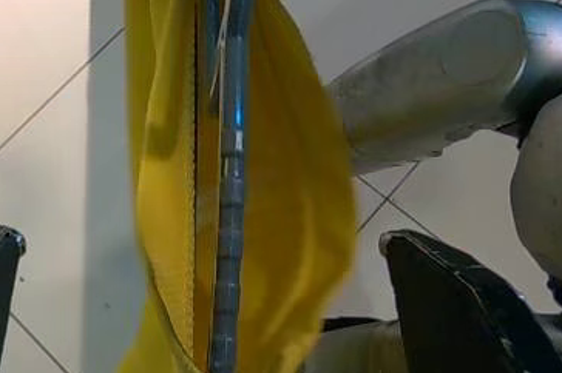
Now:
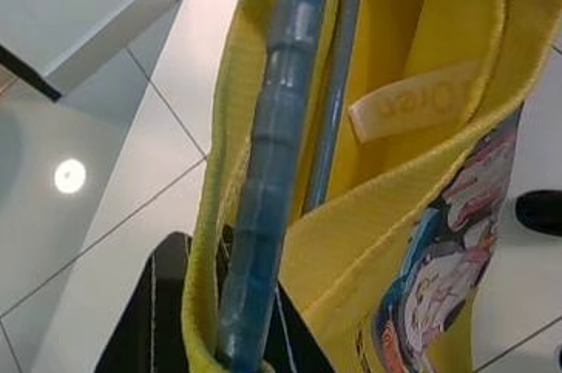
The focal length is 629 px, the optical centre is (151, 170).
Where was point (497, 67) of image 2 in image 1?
moved
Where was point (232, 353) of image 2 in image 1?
on the gripper
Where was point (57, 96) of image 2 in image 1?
out of view
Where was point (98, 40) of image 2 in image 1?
out of view
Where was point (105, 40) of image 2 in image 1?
out of view
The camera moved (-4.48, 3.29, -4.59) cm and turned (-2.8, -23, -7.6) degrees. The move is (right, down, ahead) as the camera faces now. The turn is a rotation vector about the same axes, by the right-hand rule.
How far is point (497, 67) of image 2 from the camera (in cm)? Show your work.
Match in image 1: it moved, so can't triangulate
Depth by eye ~ 12.6 cm
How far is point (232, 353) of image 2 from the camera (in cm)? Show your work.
Match in image 1: it moves with the camera, so can't triangulate
Depth by eye ~ 6.4 cm
